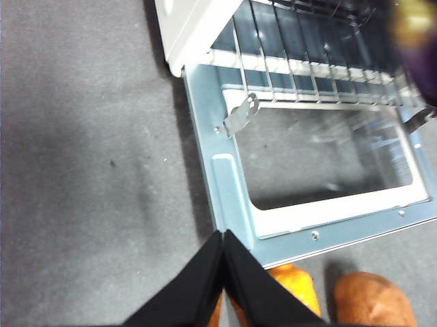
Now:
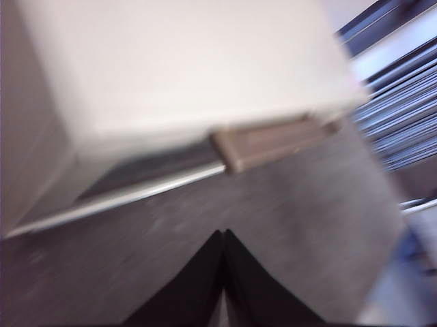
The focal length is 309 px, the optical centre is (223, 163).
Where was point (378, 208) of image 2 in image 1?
out of view
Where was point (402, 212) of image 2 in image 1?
out of view
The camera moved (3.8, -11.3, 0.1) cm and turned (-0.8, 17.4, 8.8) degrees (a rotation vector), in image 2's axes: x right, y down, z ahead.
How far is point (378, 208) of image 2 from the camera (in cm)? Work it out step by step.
In image 1: out of view, so can't triangulate
Depth ≈ 73.2 cm
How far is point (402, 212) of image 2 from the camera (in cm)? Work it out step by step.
In image 1: out of view, so can't triangulate
Depth ≈ 81.5 cm
